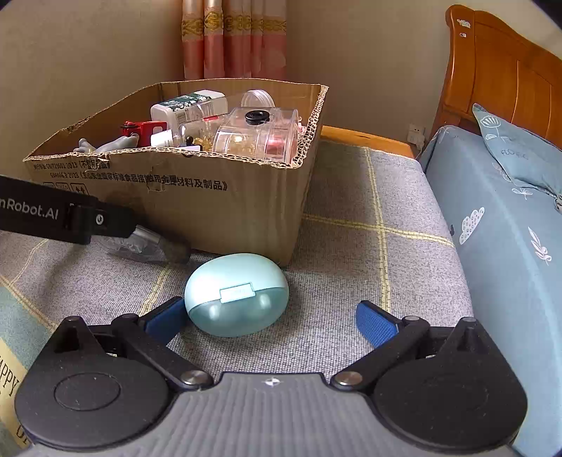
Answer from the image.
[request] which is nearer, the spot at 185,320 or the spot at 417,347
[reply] The spot at 417,347.
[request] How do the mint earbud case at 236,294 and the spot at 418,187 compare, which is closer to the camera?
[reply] The mint earbud case at 236,294.
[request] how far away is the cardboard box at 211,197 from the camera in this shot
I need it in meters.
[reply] 0.138 metres.
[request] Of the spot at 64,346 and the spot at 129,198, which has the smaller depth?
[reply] The spot at 64,346.
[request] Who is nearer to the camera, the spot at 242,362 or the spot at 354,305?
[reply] The spot at 242,362.
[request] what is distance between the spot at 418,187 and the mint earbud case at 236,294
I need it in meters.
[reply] 0.241 metres.
